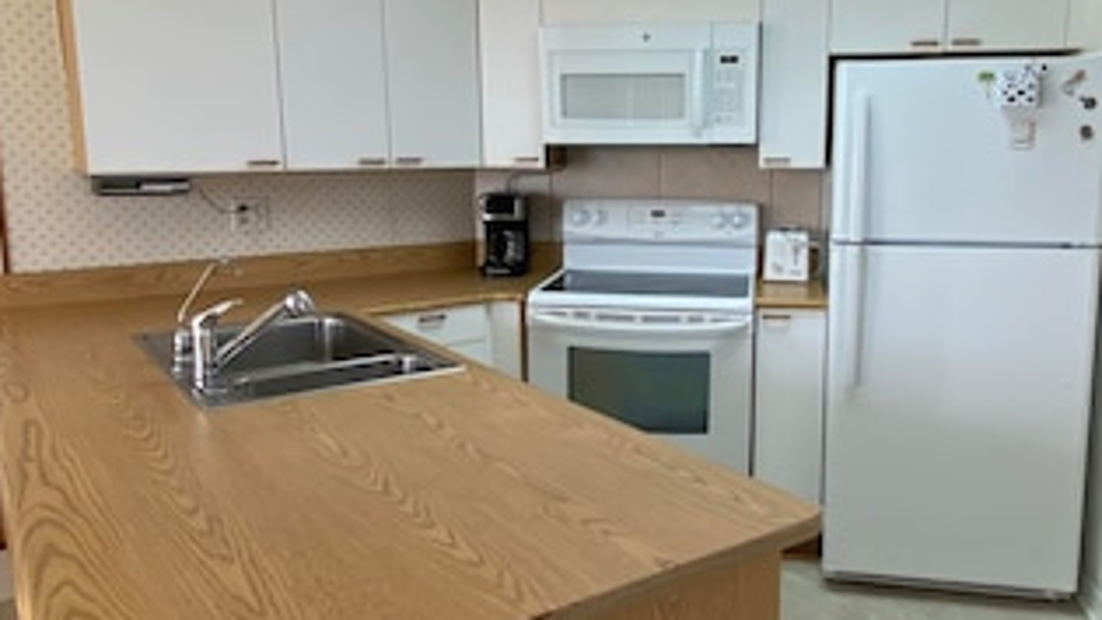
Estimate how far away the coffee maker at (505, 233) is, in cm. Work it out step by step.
Edge pixels: (505, 190), (505, 277)
Actual span ≈ 33.0 cm
Span in the image = 277 - 190 = 87 px
Focal length ≈ 940 px
Depth = focal length * actual span / span in the image = 940 * 33.0 / 87 = 356.6 cm
